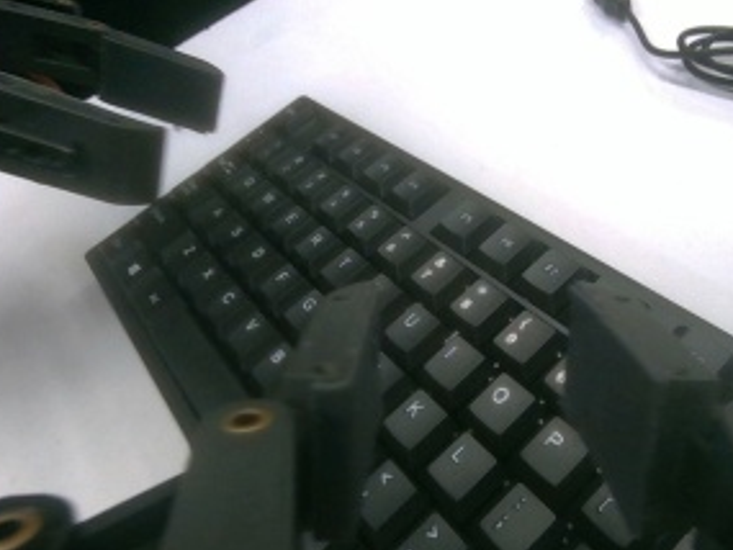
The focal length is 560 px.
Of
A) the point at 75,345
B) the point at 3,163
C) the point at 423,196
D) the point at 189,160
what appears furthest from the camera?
the point at 189,160

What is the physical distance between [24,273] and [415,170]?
20.8cm

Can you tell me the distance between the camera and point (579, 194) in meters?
0.210

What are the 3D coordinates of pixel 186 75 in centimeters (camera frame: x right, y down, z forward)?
(-6.3, -7.0, 20.6)

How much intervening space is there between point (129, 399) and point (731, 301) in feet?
0.695

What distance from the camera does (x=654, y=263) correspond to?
17.9 centimetres

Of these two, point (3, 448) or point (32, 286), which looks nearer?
point (3, 448)

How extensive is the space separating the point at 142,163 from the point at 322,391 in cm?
11.7

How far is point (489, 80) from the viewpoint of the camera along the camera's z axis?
27.7 centimetres

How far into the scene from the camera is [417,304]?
0.565ft

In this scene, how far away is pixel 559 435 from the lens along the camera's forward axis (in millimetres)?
132

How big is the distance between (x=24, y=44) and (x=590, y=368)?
209 mm

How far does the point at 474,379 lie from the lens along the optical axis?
151mm

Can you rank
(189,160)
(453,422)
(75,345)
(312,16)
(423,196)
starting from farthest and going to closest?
(312,16) > (189,160) > (75,345) > (423,196) > (453,422)

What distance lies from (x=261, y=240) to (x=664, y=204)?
0.497 feet

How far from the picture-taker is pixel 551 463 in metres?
0.128

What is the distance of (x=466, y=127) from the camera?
0.848ft

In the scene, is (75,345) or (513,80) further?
(513,80)

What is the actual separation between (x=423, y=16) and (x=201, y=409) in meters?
0.271

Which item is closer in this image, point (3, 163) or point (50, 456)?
point (3, 163)

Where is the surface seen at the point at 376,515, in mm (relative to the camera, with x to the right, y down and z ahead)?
(3, 59, 136)

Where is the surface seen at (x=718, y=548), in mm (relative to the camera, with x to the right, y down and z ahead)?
(40, 31, 59)

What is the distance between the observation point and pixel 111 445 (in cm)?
20.5
